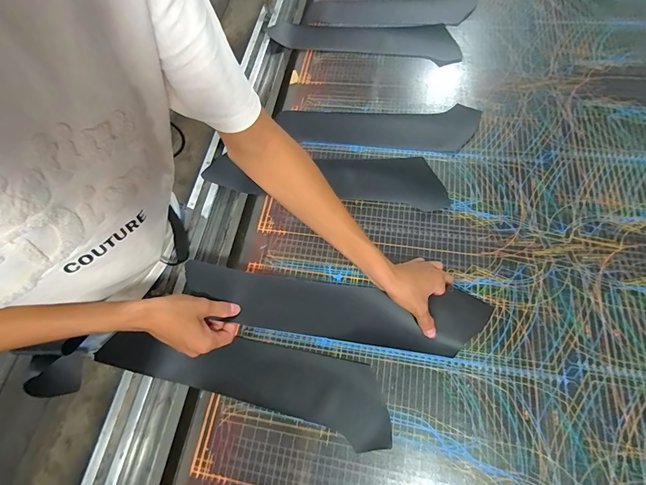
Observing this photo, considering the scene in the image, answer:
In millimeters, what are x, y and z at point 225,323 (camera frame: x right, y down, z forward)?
(-145, 120, 503)

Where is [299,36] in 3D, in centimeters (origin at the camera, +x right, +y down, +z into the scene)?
(-5.9, -50.8, 82.9)

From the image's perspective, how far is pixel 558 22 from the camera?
786 mm

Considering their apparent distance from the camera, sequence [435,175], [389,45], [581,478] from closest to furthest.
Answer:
[581,478] → [435,175] → [389,45]

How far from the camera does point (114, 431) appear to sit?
0.507 meters

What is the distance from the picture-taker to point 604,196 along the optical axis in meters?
0.607

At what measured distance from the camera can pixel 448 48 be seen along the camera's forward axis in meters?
0.776

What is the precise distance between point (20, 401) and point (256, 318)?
4.669ft

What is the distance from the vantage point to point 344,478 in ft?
1.516

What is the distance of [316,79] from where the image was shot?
782 mm

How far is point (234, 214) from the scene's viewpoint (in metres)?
0.668

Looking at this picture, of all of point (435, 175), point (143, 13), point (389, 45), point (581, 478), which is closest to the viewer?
point (143, 13)

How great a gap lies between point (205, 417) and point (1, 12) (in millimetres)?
509

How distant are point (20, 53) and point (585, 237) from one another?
2.438 feet

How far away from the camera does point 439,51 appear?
771 mm

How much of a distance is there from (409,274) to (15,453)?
1611mm

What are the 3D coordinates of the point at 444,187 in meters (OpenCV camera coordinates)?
(0.229, -0.104, 0.632)

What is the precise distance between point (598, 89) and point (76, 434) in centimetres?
186.1

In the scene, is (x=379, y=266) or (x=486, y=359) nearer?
(x=379, y=266)

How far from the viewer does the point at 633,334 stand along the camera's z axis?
1.681 ft

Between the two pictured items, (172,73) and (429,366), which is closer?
(172,73)

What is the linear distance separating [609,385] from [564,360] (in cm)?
6.2
